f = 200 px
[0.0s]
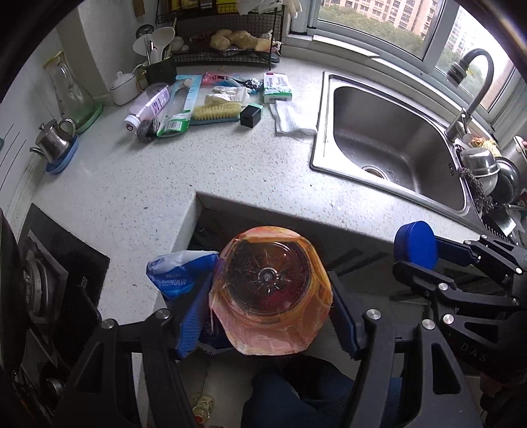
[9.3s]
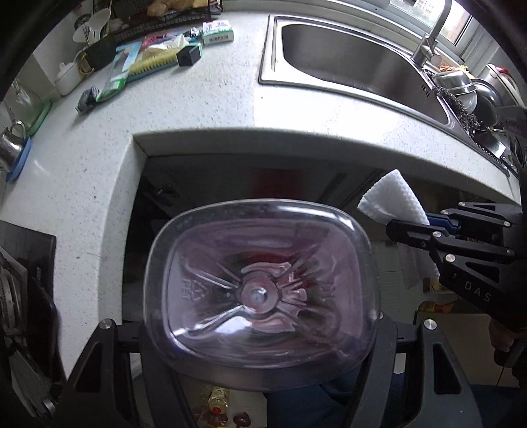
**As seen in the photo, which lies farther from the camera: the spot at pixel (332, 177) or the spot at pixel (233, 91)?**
Of the spot at pixel (332, 177) and the spot at pixel (233, 91), the more distant from the viewpoint is the spot at pixel (332, 177).

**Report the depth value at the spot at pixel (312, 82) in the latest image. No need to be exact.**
The image puts the spot at pixel (312, 82) in the latest image at a depth of 21cm.

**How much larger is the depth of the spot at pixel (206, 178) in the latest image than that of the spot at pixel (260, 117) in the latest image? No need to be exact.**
The depth gap between the spot at pixel (260, 117) in the latest image and the farther spot at pixel (206, 178) in the latest image is 12cm.

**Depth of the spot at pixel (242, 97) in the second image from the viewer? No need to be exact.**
Relative to the camera, the spot at pixel (242, 97) in the second image sits at a depth of 20cm.

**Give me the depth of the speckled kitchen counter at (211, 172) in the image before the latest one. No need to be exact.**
The speckled kitchen counter at (211, 172) in the image before the latest one has a depth from the camera of 28cm.

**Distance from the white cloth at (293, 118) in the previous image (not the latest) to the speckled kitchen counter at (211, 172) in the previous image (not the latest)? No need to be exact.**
The speckled kitchen counter at (211, 172) in the previous image (not the latest) and the white cloth at (293, 118) in the previous image (not the latest) are 17cm apart.

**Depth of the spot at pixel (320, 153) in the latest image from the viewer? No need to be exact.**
Measured from the camera, the spot at pixel (320, 153) in the latest image is 22cm away.

